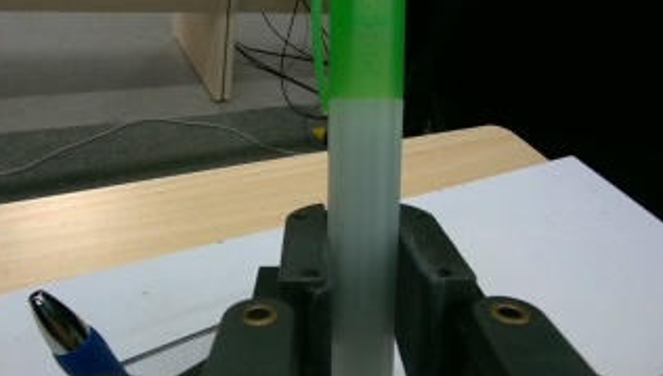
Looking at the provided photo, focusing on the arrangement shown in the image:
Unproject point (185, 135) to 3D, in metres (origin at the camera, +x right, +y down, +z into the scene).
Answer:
(-0.488, -0.174, 1.517)

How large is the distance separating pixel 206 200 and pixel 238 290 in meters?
0.110

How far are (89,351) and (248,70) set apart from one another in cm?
191.8

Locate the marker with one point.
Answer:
(361, 219)

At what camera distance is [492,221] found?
1.258 feet

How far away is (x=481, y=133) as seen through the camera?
1.751 ft

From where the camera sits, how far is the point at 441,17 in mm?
1213

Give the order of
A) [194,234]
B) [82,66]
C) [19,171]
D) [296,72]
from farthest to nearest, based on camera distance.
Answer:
[296,72] > [82,66] > [19,171] > [194,234]

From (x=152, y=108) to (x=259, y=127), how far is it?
377 mm

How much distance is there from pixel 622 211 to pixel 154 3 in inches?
53.55

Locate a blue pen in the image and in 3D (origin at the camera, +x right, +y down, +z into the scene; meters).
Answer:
(68, 335), at (-0.065, 0.036, 0.108)

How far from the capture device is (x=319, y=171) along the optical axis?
16.63 inches

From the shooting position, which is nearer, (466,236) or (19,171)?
(466,236)

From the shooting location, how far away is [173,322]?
25.1cm

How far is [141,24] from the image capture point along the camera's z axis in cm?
205.4

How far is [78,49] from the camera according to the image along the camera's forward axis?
5.824ft

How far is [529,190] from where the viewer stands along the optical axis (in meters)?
0.429

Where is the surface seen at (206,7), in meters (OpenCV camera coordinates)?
(-0.397, -0.571, 1.458)

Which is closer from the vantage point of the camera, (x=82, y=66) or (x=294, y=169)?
(x=294, y=169)
